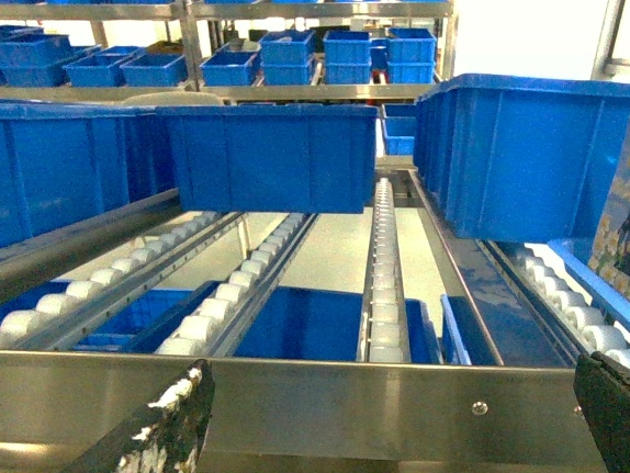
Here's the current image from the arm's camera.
In the gripper's forward direction, the gap from the tips to the conveyor at (x=491, y=434) measures 10 cm.
To point right at the conveyor at (x=491, y=434), the image-frame shift for the gripper is down.
With the gripper as reference, the conveyor at (x=491, y=434) sits to the right.
